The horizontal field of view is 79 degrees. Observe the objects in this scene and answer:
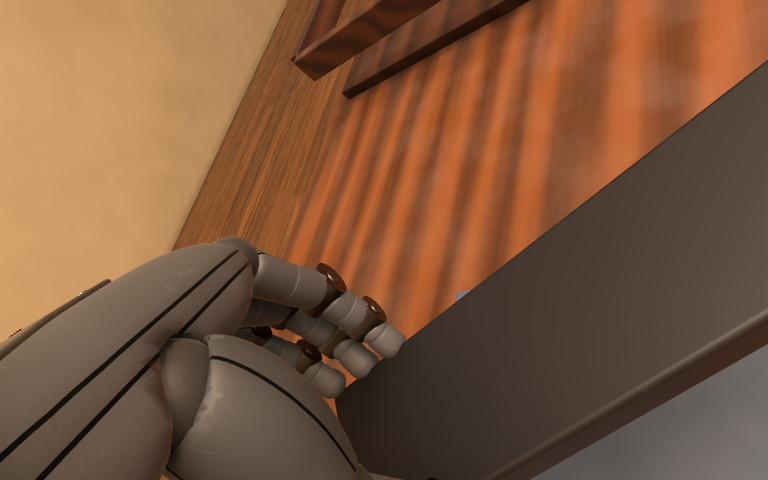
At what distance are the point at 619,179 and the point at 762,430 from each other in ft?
0.396

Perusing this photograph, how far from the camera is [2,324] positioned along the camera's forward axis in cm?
189.5

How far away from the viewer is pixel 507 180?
13.87 inches

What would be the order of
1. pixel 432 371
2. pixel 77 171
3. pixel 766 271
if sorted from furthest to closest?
pixel 77 171
pixel 432 371
pixel 766 271

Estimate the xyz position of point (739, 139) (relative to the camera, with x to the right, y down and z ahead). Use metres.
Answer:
(0.089, -0.025, 0.116)

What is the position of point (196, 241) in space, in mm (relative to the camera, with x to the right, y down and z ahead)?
(-896, 7, 2211)

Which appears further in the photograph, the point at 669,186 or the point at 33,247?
the point at 33,247

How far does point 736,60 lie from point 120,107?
104.05 inches

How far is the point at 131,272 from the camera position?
9.1cm

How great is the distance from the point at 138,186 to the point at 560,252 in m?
2.578

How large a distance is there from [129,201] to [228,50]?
3.761 feet

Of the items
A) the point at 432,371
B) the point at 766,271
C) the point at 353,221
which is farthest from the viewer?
the point at 353,221

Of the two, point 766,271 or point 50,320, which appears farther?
point 766,271

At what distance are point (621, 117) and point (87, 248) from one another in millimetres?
2400

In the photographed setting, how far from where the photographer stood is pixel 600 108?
32.2cm

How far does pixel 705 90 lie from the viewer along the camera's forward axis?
0.275 meters

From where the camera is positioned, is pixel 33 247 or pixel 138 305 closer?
pixel 138 305

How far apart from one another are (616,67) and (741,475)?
265 mm

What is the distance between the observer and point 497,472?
12.0cm

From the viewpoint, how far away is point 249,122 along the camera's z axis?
251.2 cm

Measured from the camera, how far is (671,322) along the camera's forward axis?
0.108 m

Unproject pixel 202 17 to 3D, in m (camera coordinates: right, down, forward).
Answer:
(-1.075, -1.318, 2.741)

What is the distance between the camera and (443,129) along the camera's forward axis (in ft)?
1.446
